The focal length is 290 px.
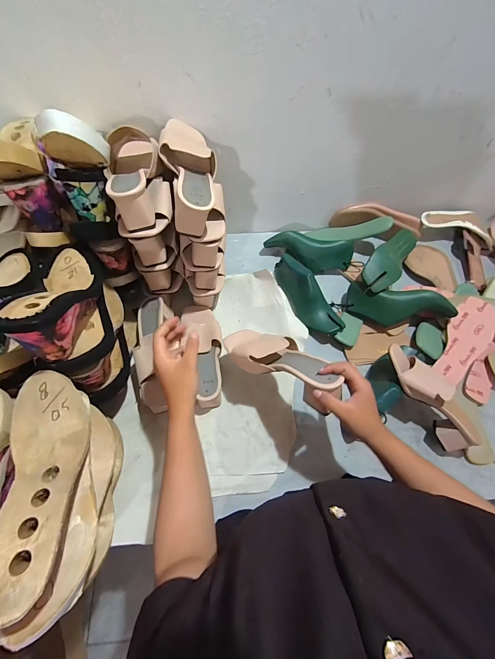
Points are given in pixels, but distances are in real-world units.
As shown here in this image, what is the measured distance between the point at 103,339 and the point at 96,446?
162mm

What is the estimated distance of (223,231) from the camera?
1.636ft

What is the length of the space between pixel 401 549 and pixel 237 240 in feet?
2.31

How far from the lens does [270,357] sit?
20.38 inches

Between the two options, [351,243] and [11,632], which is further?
[351,243]

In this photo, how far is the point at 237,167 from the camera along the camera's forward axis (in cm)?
62.4

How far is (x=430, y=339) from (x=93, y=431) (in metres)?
0.69

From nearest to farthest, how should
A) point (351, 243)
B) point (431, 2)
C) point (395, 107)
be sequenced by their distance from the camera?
point (431, 2)
point (395, 107)
point (351, 243)

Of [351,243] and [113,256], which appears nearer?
[113,256]

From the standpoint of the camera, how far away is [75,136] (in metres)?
0.36

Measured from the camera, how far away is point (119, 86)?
0.47 meters

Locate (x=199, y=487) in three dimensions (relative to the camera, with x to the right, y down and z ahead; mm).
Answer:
(-64, 210, 382)

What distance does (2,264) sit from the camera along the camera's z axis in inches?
18.29

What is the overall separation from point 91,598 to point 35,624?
1.05 meters

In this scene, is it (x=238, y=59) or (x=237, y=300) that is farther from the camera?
(x=237, y=300)

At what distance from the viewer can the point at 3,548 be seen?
24.7cm

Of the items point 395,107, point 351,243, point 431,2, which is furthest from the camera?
point 351,243

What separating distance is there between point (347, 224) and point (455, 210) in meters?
0.30

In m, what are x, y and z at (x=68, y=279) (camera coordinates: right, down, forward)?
(-0.278, -0.077, 0.445)

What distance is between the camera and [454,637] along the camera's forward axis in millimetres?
168

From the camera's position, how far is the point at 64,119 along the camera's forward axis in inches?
13.72

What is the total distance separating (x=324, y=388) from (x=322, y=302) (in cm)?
30.3

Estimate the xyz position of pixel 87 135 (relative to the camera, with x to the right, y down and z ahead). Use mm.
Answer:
(-207, -252, 371)
